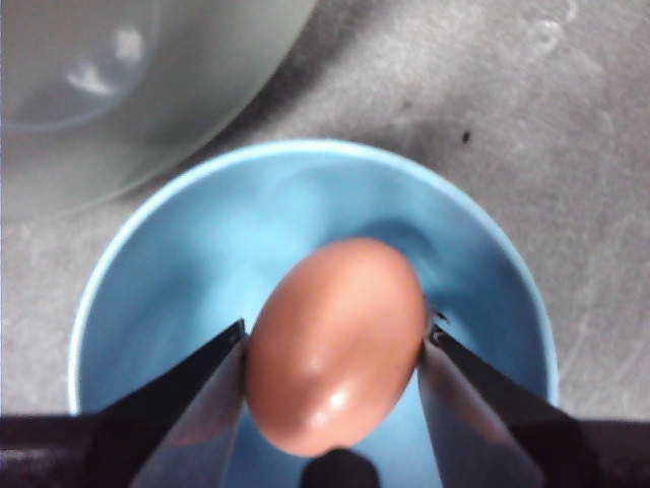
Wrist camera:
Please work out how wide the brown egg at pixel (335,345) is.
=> 1.6 in
